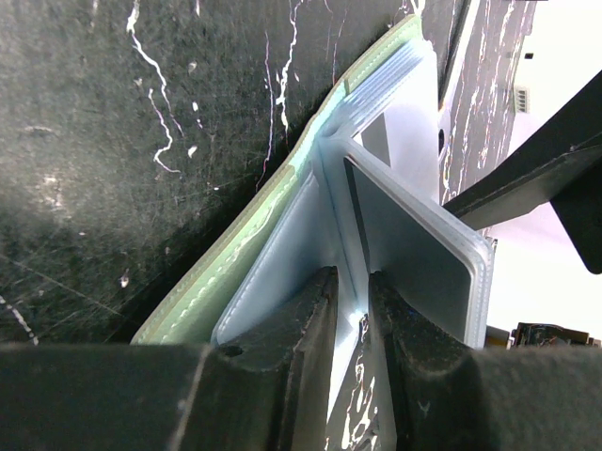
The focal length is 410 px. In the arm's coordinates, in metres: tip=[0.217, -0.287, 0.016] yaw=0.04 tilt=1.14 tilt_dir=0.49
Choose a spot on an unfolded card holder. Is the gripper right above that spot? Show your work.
Unfolded card holder: at (245, 249)
Going straight down, the gripper lands at: (349, 277)
Error right in the picture ≈ -0.052 m
Error up in the picture ≈ 0.038 m
Picture right, in the arm's axes = (cos(yaw), sin(yaw)) = (cos(0.04), sin(0.04)) = (0.999, 0.040)
Picture up, in the arm's axes = (-sin(yaw), cos(yaw)) = (-0.040, 0.999)
Move = error right · picture right + error up · picture up = -0.052 · (0.999, 0.040) + 0.038 · (-0.040, 0.999) = (-0.053, 0.036) m
Goal = tip + move = (0.217, -0.287) + (-0.053, 0.036) = (0.164, -0.251) m
Length of the move = √((-0.053)² + 0.036²) = 0.064 m
Lined up (within 0.02 m)? 0.064 ≥ 0.02, so no
